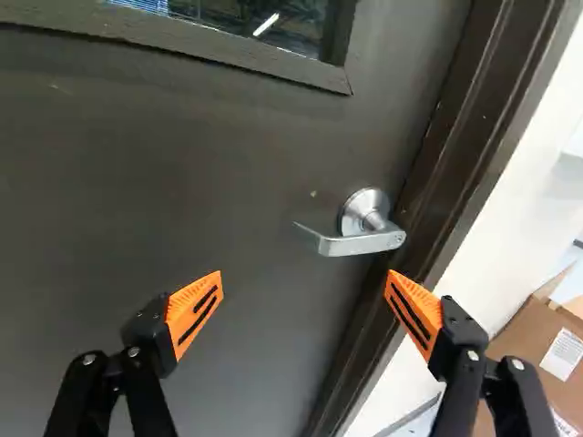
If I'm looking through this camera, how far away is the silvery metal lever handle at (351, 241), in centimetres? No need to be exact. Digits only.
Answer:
25
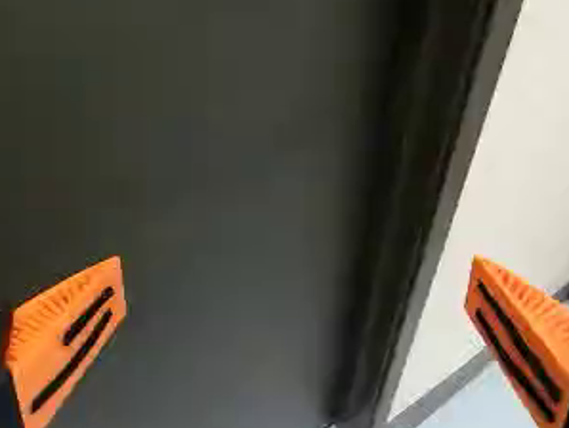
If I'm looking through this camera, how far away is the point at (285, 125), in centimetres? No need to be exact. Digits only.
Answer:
41
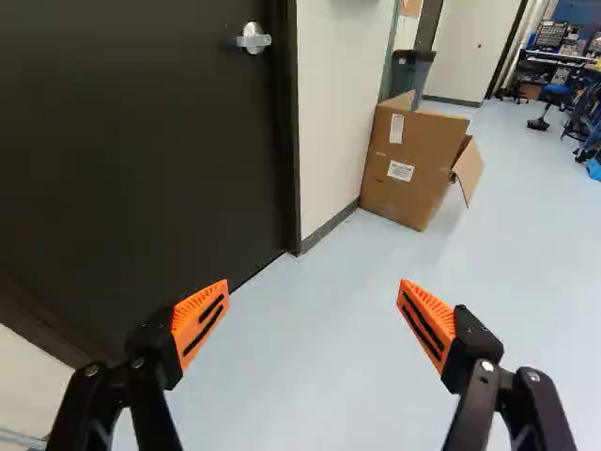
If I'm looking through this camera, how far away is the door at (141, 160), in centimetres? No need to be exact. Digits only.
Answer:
60
